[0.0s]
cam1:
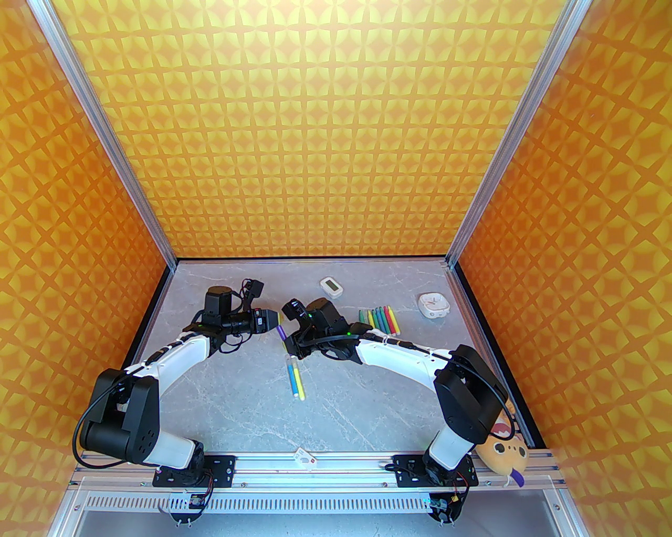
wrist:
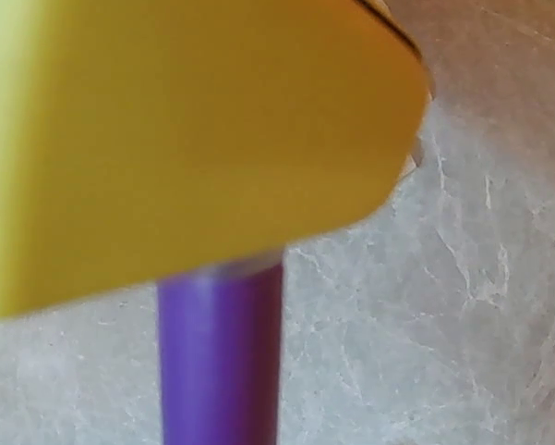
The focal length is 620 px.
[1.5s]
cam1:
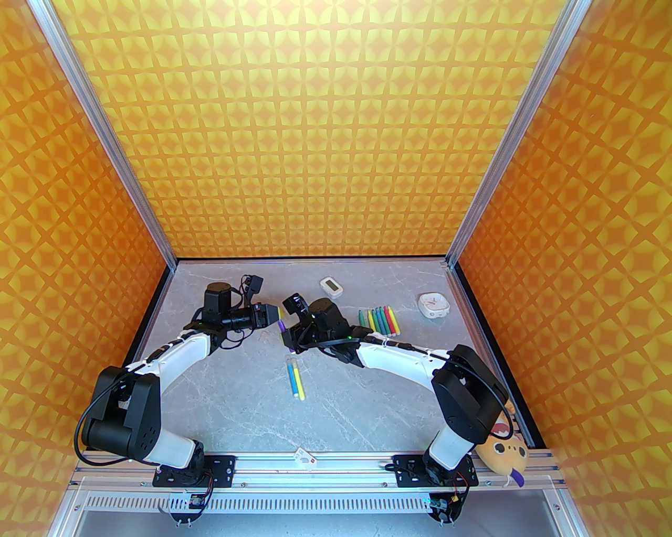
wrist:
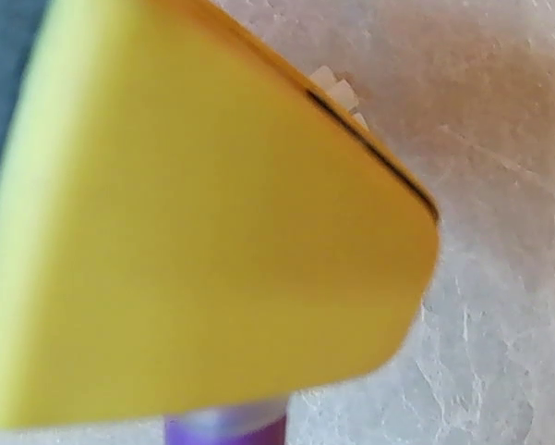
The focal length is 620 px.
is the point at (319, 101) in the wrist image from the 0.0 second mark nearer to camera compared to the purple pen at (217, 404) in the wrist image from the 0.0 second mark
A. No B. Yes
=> B
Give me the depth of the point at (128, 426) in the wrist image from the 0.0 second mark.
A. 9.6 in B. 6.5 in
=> A
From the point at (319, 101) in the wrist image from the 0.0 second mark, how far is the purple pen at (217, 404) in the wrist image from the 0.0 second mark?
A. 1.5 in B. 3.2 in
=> A
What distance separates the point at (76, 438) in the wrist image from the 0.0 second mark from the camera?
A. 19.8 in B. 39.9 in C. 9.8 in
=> C
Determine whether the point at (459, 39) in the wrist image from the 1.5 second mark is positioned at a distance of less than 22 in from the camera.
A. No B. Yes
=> B
